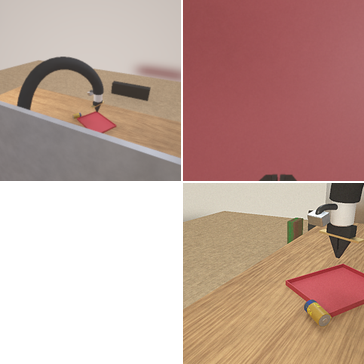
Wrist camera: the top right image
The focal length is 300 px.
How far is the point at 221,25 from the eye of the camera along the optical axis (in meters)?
0.187

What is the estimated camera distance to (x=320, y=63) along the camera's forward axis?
0.190 metres

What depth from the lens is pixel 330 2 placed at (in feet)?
0.579

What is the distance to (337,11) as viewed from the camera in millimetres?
178

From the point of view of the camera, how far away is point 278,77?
0.195 m

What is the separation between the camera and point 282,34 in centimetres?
18.6
